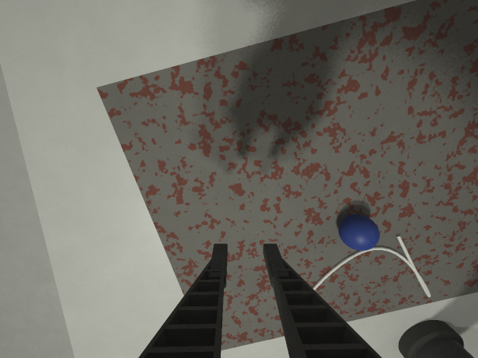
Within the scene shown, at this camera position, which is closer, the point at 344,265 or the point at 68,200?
the point at 68,200

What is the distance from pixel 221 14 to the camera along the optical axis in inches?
7.38

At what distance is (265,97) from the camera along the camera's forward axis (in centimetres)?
21.0

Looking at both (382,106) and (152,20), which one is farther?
(382,106)

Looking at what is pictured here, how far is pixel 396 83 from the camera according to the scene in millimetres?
213

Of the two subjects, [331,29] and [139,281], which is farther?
[139,281]

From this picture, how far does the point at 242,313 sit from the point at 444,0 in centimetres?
43.9

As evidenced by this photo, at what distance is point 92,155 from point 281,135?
21.7 cm

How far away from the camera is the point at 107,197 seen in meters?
0.233

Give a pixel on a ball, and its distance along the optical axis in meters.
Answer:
(358, 232), 0.220 meters

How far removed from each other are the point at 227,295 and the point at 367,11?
37.8cm

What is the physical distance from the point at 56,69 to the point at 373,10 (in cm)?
32.3

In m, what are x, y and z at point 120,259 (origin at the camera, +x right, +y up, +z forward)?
(-0.158, -0.108, 0.258)

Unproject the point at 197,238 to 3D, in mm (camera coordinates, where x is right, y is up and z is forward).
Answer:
(-55, -79, 255)

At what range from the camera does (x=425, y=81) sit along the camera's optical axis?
214 millimetres

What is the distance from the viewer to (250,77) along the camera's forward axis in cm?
20.4

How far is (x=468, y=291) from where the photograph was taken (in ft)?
0.995

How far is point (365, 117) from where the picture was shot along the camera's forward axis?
222 mm
